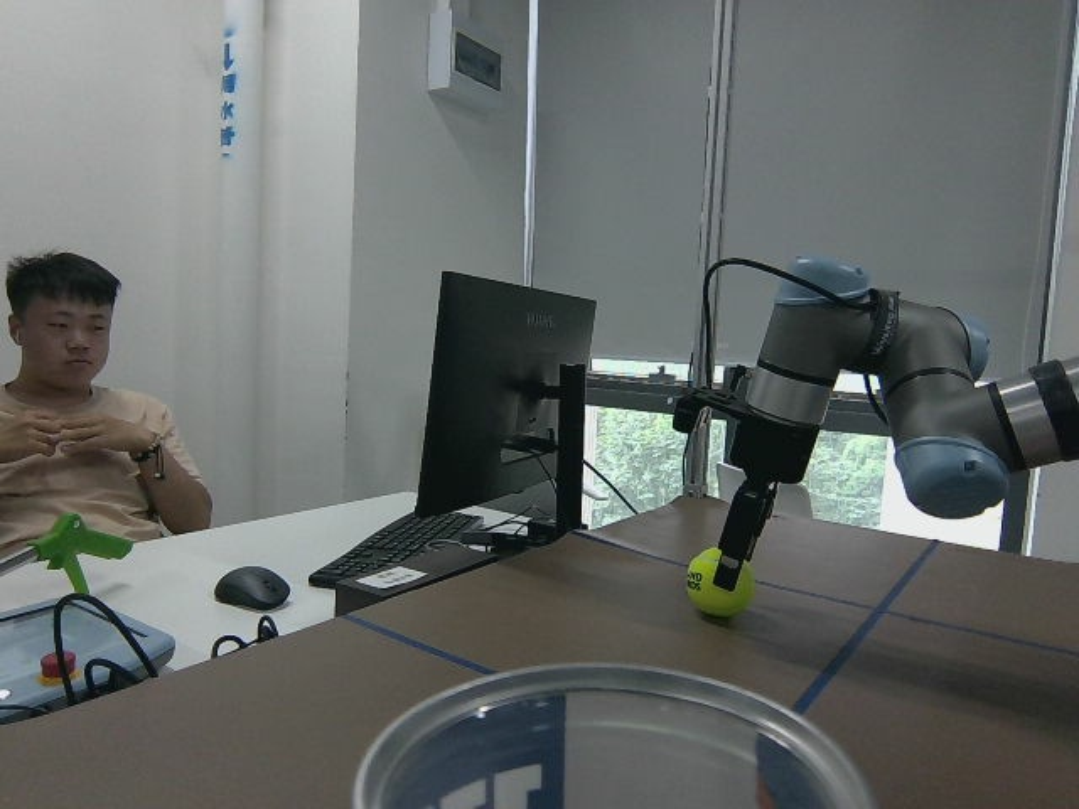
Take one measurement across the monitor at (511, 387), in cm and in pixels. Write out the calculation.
True span ≈ 31.1 cm
Opposite edges: (500, 495), (523, 286)
Span in the image = √((523 − 500)² + (495 − 286)²) = 210 px
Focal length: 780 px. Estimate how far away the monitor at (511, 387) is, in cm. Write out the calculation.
Depth = focal length × true span / span in the image = 780 × 31.1 / 210 = 115.5 cm
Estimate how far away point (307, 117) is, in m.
2.36
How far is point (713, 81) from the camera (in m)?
1.34
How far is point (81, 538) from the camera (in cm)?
100.1
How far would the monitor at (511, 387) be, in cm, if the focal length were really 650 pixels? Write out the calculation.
Depth = focal length × true span / span in the image = 650 × 31.1 / 210 = 96.3 cm
